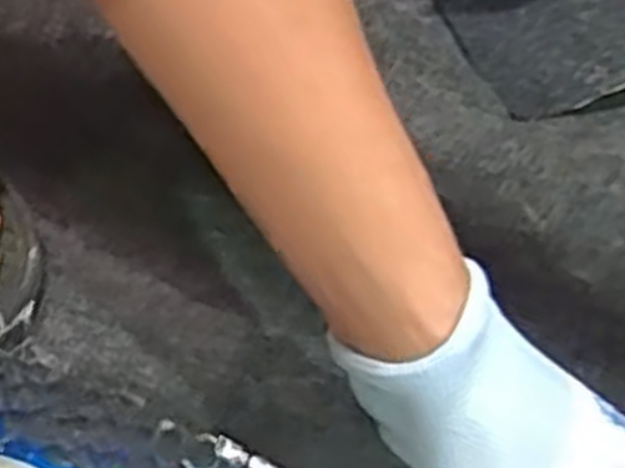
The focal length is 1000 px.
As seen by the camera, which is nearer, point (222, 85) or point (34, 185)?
point (222, 85)

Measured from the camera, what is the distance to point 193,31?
31.1 centimetres

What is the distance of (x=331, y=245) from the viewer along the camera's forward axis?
331 mm

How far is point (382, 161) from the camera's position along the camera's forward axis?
0.323 m

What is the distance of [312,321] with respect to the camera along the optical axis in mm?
484

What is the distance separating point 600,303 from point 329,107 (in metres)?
0.182

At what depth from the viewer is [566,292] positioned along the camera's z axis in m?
0.439

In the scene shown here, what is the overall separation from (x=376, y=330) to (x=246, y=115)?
0.271 ft

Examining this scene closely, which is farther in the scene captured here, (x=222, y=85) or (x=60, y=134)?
(x=60, y=134)

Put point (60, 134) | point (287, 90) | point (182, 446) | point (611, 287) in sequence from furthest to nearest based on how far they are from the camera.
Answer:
point (60, 134), point (611, 287), point (182, 446), point (287, 90)

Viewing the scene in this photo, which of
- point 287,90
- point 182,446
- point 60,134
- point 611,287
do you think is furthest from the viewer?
point 60,134

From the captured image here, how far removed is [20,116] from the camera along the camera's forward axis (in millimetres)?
503

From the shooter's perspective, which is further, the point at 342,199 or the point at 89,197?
the point at 89,197

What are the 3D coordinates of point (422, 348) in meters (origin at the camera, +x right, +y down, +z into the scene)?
(0.035, 0.036, 0.327)

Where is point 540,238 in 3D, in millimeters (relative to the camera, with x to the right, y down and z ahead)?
(98, 2, 432)

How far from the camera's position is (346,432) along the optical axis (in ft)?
1.487

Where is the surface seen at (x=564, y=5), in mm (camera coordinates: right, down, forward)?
(147, -133, 576)

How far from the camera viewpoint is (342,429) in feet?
1.489

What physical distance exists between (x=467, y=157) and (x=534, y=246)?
0.156ft

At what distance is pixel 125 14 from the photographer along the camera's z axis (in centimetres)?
32.1

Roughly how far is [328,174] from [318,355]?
0.561ft

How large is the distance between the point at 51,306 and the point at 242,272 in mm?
91
